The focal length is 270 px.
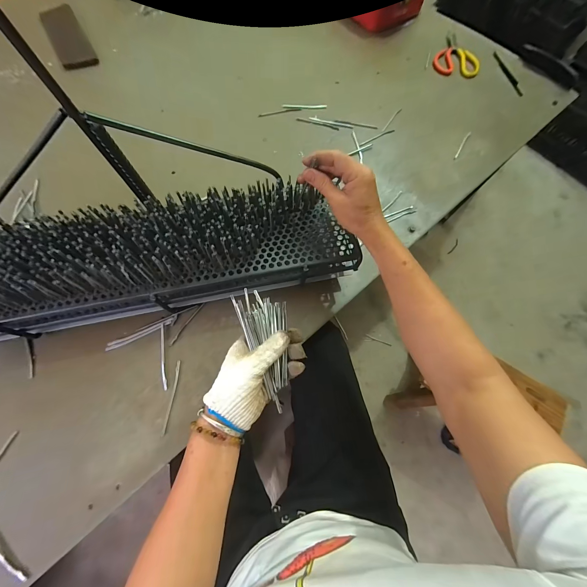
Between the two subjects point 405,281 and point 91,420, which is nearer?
point 405,281

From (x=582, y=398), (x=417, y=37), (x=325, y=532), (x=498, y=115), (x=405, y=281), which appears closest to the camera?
(x=405, y=281)

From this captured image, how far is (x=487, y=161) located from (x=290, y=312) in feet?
1.885

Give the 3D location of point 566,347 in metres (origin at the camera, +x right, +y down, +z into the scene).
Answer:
(1.071, 0.211, 1.040)

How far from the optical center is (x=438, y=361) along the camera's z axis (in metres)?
0.311

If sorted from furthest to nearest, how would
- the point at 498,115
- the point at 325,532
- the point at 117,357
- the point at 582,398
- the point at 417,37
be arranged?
the point at 582,398, the point at 417,37, the point at 498,115, the point at 117,357, the point at 325,532

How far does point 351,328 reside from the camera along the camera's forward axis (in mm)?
1004

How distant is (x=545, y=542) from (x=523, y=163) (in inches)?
73.68

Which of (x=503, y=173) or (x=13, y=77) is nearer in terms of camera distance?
(x=13, y=77)

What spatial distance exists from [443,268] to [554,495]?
1128 millimetres

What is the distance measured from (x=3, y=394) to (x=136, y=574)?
34.7 centimetres

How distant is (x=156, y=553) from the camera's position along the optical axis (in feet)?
0.820

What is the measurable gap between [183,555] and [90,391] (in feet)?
0.912

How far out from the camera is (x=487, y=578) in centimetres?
16.8

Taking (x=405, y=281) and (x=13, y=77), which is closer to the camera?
(x=405, y=281)

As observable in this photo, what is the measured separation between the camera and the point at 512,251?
1200 millimetres

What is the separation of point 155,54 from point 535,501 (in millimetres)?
1098

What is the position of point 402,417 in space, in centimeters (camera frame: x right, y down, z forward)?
(36.8, 41.9, 89.4)

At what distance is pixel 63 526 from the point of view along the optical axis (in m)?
0.352

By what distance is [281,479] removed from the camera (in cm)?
54.0

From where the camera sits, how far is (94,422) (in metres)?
0.393

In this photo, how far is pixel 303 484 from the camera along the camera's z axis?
16.44 inches

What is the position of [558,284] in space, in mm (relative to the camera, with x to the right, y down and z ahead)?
(1144, -41, 1145)
